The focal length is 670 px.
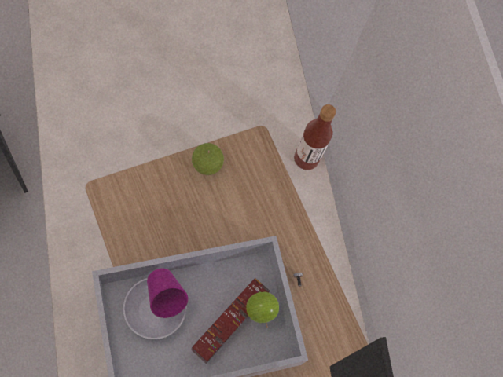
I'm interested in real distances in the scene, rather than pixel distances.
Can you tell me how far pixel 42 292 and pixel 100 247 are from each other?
0.962 metres

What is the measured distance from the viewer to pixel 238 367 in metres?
1.367

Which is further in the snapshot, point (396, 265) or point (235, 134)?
point (396, 265)

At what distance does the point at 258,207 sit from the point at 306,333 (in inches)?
11.59

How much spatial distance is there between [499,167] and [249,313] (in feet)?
2.026

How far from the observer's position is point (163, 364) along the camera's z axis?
4.435 feet

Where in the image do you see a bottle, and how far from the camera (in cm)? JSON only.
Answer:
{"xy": [315, 139], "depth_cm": 141.9}

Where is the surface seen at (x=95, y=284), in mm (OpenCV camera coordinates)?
(-307, 189, 1324)

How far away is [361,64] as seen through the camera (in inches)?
85.40

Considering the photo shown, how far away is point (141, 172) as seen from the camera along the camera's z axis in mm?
1503

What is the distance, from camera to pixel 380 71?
202.1 cm

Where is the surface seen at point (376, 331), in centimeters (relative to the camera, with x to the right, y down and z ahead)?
(43.7, 50.0, 234.9)

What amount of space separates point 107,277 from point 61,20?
0.664 m

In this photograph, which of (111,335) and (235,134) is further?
(235,134)

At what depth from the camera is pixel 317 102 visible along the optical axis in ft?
8.805

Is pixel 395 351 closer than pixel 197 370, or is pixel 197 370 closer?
pixel 197 370

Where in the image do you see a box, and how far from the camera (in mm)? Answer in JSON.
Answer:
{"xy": [226, 323], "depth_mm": 1361}

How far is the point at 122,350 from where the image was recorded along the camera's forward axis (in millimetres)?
1353

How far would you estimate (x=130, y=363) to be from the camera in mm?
1345
